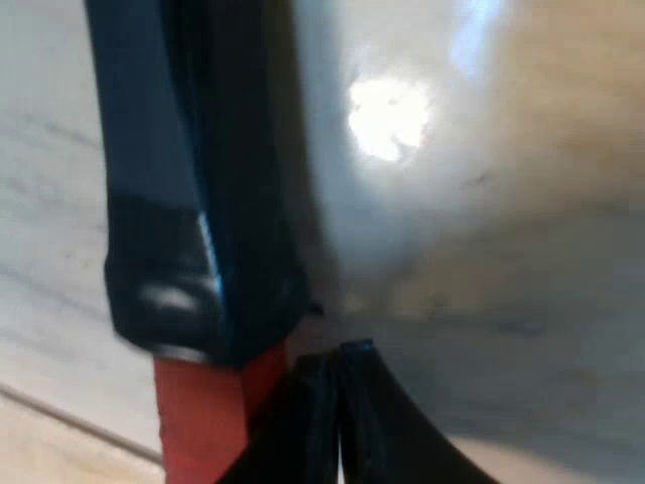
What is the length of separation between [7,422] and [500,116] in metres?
0.162

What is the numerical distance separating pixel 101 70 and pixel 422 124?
1.86 inches

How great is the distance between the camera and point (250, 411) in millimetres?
102

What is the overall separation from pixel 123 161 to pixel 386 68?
41mm

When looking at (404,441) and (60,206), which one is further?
(60,206)

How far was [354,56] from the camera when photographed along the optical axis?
95 millimetres

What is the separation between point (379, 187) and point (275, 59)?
0.027 m

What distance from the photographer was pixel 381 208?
0.104 meters

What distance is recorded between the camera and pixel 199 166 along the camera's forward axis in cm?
8.4

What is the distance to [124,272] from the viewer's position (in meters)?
0.096

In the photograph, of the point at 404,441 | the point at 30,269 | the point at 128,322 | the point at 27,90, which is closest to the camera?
the point at 404,441

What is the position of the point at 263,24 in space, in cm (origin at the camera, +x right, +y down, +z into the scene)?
(-1.1, -3.6, 9.8)

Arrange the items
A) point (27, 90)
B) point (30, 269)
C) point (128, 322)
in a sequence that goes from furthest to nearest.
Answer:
point (30, 269) → point (27, 90) → point (128, 322)

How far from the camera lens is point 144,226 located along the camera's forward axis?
9.1cm

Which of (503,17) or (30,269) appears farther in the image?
(30,269)

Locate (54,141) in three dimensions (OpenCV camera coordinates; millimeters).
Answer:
(-56, -23, 126)

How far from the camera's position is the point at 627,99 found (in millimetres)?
83

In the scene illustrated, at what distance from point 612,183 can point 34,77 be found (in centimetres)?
10.6

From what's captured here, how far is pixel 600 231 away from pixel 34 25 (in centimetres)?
10.5

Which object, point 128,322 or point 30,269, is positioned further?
point 30,269

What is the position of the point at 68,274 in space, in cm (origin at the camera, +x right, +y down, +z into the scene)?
(-6.0, 0.5, 14.2)

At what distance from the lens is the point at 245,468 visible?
0.072 m

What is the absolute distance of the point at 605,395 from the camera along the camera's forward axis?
10.2cm
